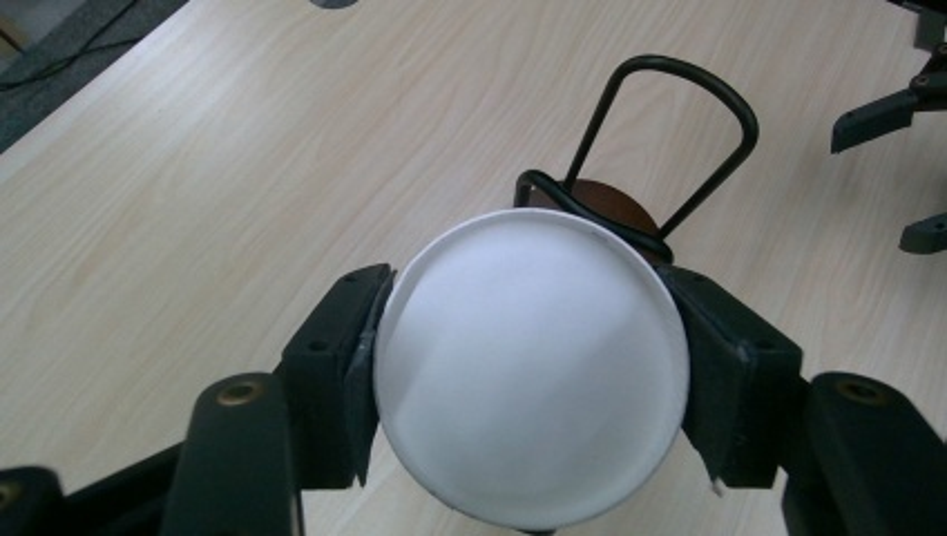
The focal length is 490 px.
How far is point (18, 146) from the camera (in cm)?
33.0
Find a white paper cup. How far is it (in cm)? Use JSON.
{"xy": [530, 351], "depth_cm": 8.1}
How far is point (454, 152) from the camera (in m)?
0.337
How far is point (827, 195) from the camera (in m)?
0.333
